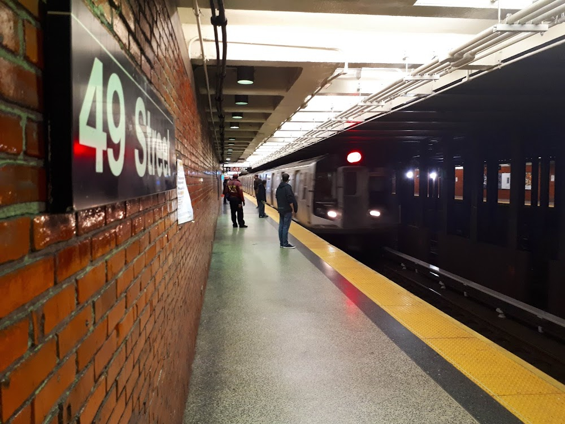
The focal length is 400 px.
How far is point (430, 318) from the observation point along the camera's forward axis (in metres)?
4.79

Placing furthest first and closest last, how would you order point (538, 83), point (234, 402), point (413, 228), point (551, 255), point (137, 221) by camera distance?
point (413, 228)
point (551, 255)
point (538, 83)
point (234, 402)
point (137, 221)

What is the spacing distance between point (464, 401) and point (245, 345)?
2.08 m

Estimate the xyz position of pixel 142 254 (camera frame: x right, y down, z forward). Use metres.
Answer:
(-0.61, 0.18, 1.75)

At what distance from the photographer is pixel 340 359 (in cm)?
388

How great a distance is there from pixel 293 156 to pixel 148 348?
13204 mm

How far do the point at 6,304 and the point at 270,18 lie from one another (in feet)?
16.8

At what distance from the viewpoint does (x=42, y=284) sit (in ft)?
2.67

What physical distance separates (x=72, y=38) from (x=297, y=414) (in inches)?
115

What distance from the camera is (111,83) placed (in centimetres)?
115

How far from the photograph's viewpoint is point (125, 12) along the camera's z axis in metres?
1.49

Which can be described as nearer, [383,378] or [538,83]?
[383,378]

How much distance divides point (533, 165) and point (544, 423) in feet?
21.9

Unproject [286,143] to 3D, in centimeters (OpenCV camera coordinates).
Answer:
(17, -274, 1605)

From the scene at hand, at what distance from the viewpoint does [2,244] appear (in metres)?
0.67

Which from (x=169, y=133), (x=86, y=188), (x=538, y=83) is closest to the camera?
(x=86, y=188)

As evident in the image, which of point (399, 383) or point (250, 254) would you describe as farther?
point (250, 254)

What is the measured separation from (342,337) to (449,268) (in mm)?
7056

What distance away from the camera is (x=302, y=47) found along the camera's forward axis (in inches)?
208

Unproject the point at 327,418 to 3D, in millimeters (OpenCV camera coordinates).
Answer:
(336, 1521, 2971)

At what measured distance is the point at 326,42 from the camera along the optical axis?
5402 mm

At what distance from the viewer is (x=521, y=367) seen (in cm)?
353

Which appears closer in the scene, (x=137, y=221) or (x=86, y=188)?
(x=86, y=188)
